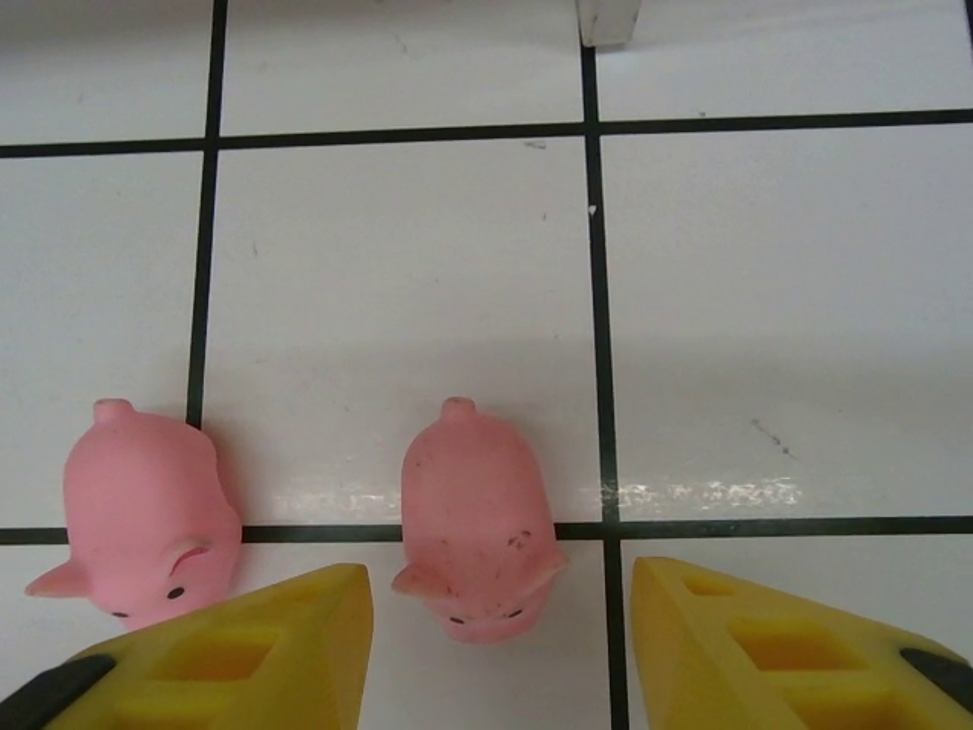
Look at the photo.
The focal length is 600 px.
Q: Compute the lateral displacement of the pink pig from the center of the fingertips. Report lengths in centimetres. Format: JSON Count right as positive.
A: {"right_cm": -0.5}
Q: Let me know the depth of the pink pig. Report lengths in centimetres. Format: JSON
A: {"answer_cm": 11.5}
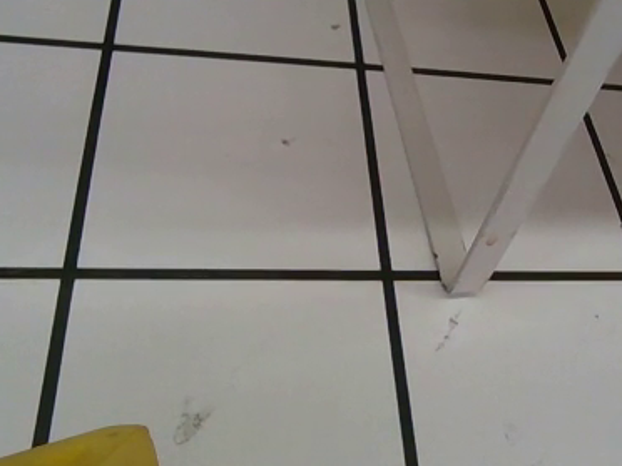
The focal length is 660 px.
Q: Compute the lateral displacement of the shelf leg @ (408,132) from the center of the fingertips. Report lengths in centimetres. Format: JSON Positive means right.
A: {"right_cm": 0.6}
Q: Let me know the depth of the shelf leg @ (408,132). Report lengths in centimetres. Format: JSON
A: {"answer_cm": 26.2}
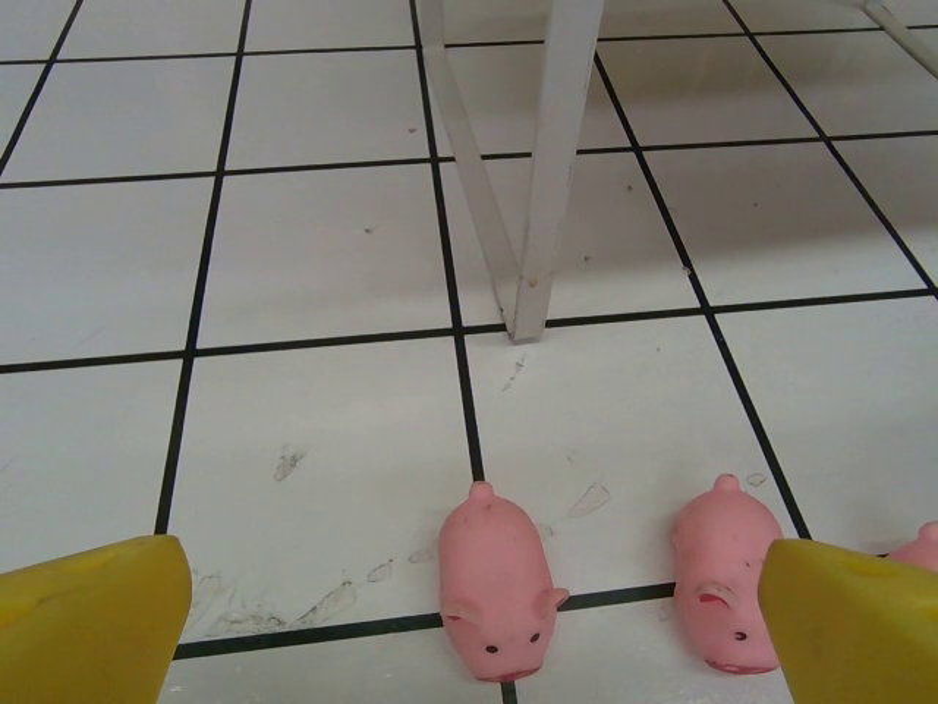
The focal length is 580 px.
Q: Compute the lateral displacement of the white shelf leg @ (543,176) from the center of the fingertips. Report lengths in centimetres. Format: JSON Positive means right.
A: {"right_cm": 1.9}
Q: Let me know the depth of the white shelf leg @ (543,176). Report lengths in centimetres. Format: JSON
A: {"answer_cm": 15.5}
